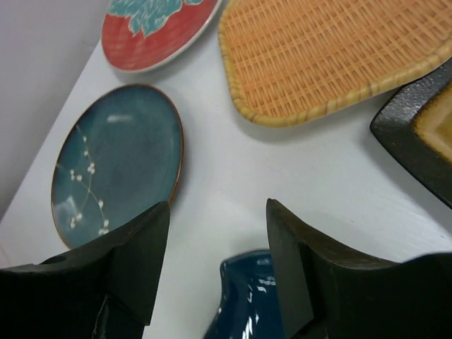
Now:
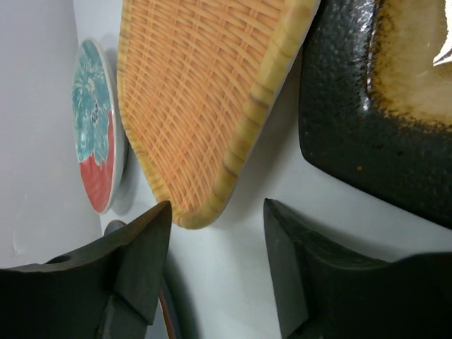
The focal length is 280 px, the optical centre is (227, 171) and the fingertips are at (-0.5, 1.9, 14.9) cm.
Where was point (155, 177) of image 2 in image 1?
[235, 80]
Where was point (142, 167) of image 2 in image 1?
[225, 67]
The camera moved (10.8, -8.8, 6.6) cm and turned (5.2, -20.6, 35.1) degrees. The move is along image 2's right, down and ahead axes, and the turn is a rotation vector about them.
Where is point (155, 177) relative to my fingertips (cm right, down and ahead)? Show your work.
Same point in image 1: (235, 80)
Lens distortion: small
Corrected for the turn = (235, 80) rotated by (-5.2, 20.6, -35.1) degrees = (284, 85)
Shift in x = 284 − 155 = 129 px
Pixels from centre = 284 − 227 = 57 px
Depth = (focal length × move right − pixels from centre × move ahead) ÷ shift = (280 × 10.8 − 57 × 6.6) ÷ 129 = (3024 − 376.2) ÷ 129 = 2647.8 ÷ 129 = 20.5 cm
Right of the camera = (x − centre x) × depth ÷ focal length = (155 − 227) × 20.5 ÷ 280 = -5.3 cm
Down from the camera = (y − centre y) × depth ÷ focal length = (177 − 171) × 20.5 ÷ 280 = 0.4 cm
From the fingertips = (right, down, depth) − fingertips = (-5.3, 0.4, 20.5) − (-0.5, 1.9, 14.9) = (-4.8, -1.5, 5.6) cm
Between the fingers? no
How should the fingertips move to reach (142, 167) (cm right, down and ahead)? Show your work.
Same point in image 1: (225, 67)
Lens distortion: small
Corrected for the turn = (225, 67) rotated by (-5.2, 20.6, -35.1) degrees = (268, 82)
Shift in x = 268 − 142 = 126 px
Pixels from centre = 268 − 227 = 41 px
Depth = (focal length × move right − pixels from centre × move ahead) ÷ shift = (280 × 10.8 − 41 × 6.6) ÷ 126 = (3024 − 270.6) ÷ 126 = 2753.4 ÷ 126 = 21.9 cm
Right of the camera = (x − centre x) × depth ÷ focal length = (142 − 227) × 21.9 ÷ 280 = -6.6 cm
Down from the camera = (y − centre y) × depth ÷ focal length = (167 − 171) × 21.9 ÷ 280 = -0.3 cm
From the fingertips = (right, down, depth) − fingertips = (-6.6, -0.3, 21.9) − (-0.5, 1.9, 14.9) = (-6.1, -2.2, 7.0) cm
Between the fingers? no
